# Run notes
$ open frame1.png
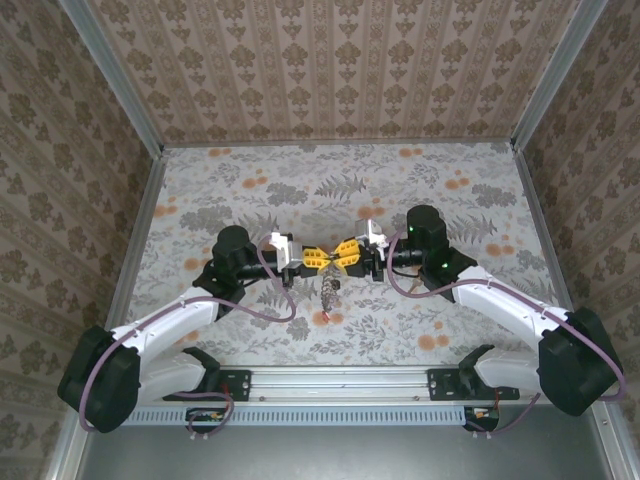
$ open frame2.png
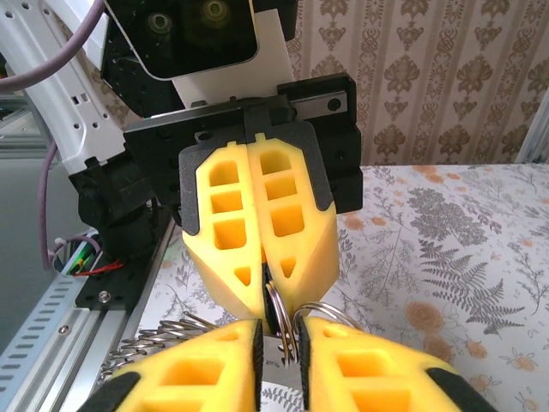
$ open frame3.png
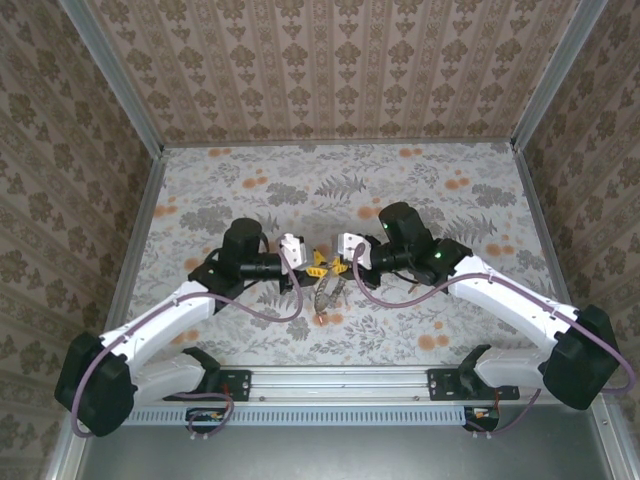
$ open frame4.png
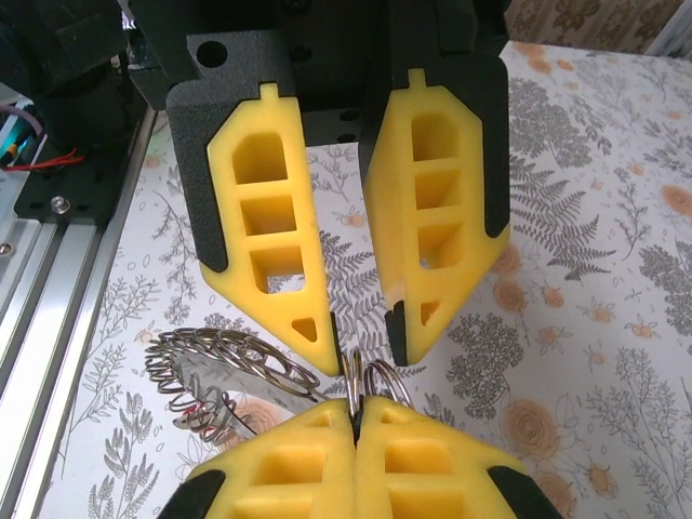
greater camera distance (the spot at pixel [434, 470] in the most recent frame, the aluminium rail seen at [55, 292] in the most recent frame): the aluminium rail seen at [55, 292] in the most recent frame
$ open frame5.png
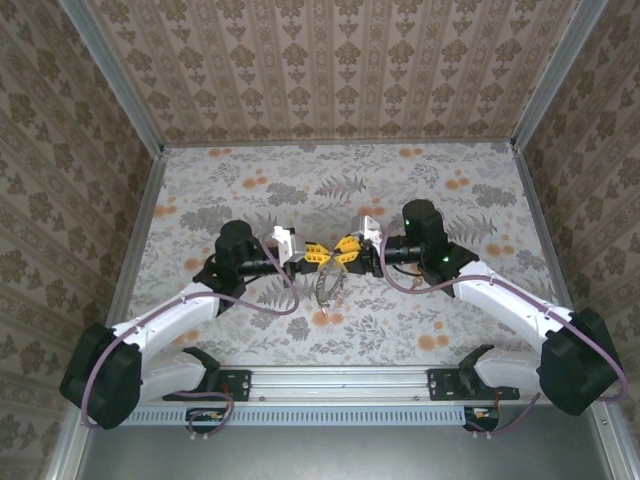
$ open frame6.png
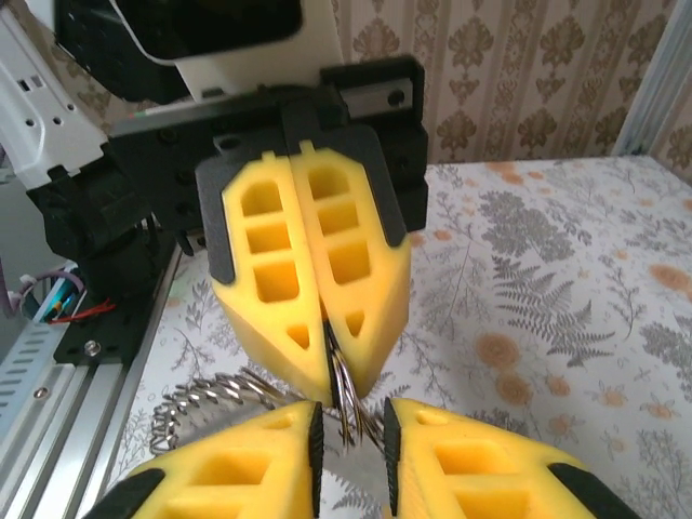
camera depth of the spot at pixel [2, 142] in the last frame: 317 mm
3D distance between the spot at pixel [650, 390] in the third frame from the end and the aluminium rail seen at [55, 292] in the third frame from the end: 458 mm
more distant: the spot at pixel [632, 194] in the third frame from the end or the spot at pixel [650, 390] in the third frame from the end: the spot at pixel [632, 194] in the third frame from the end
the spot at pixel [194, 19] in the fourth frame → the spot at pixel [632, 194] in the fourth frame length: 485 mm
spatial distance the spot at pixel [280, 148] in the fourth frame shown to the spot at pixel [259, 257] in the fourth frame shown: 24 mm
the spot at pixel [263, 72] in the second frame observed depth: 145 mm
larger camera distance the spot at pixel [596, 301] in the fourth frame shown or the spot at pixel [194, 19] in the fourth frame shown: the spot at pixel [596, 301] in the fourth frame shown
